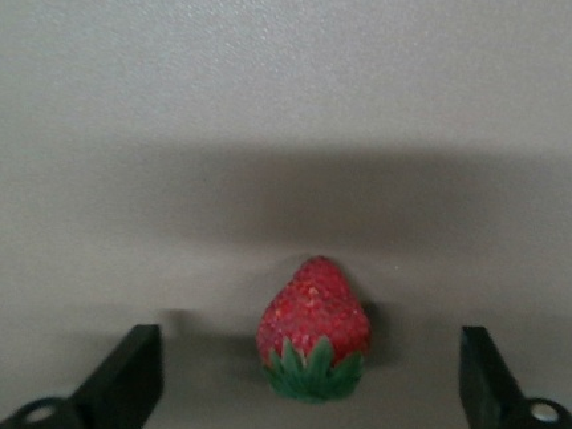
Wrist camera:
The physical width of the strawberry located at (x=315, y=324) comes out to 3 cm.
